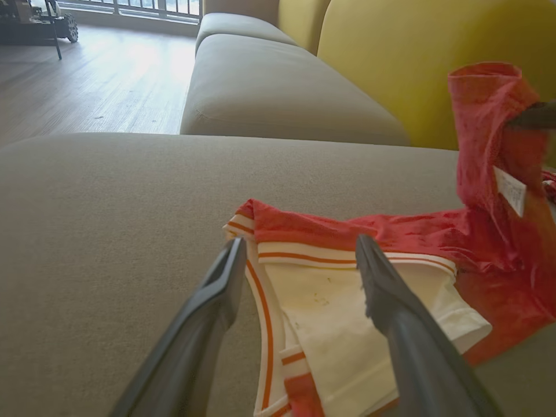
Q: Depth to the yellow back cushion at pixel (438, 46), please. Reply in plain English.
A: I'd say 67.3 cm.
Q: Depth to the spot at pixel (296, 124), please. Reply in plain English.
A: I'd say 65.2 cm.
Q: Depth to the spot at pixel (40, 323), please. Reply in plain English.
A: I'd say 19.1 cm.
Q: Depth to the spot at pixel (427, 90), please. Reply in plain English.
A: I'd say 70.9 cm.
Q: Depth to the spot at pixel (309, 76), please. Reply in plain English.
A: I'd say 89.9 cm.
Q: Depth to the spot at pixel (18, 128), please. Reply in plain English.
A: I'd say 111.6 cm.
